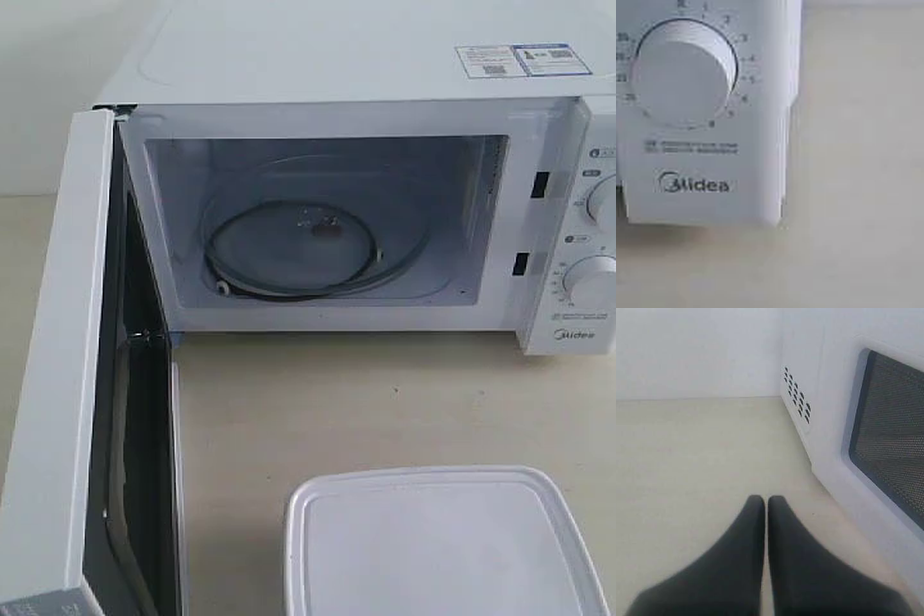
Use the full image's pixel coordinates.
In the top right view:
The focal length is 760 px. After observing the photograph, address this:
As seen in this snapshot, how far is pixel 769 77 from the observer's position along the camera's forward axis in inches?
13.35

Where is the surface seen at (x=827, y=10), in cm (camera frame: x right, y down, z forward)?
(4.9, -12.3, 66.8)

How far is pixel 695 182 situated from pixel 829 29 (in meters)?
0.30

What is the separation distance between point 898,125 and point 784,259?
15.2 cm

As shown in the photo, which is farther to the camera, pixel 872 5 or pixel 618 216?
pixel 872 5

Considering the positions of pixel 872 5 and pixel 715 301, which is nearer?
pixel 715 301

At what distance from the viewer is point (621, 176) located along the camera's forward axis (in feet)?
1.23

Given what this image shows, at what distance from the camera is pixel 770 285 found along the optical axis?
383mm

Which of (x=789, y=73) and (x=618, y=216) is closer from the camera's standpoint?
(x=789, y=73)

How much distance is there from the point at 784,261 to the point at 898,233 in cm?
6.5

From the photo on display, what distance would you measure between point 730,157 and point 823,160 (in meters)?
0.13

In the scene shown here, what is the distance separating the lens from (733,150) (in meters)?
0.36

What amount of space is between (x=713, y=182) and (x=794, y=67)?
0.226ft

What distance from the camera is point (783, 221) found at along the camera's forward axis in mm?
427

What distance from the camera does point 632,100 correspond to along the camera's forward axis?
349 millimetres

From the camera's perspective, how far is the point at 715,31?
325 millimetres

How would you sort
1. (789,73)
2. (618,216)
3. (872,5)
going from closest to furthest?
(789,73), (618,216), (872,5)

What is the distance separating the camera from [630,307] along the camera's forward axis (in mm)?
370

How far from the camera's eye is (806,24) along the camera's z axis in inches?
25.44

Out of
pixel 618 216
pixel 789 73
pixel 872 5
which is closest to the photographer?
pixel 789 73

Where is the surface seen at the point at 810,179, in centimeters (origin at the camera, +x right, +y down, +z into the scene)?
(2.4, 1.5, 46.0)

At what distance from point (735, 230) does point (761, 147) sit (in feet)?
0.26

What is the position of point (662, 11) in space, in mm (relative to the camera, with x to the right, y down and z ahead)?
(-45, -61, 322)
